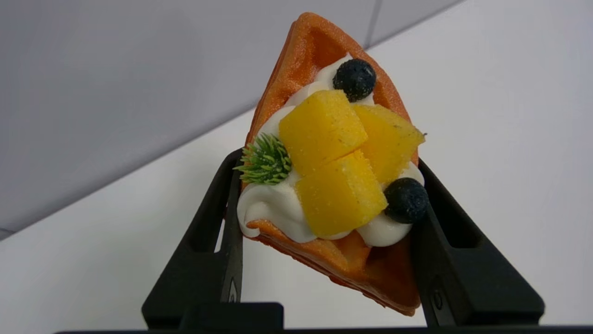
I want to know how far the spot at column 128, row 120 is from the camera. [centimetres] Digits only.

25.4

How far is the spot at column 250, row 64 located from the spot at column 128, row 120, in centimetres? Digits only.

11.9

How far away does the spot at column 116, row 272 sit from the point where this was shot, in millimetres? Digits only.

251

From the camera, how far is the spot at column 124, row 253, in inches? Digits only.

10.2

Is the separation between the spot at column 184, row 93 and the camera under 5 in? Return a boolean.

false

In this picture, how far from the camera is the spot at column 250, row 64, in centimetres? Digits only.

28.4

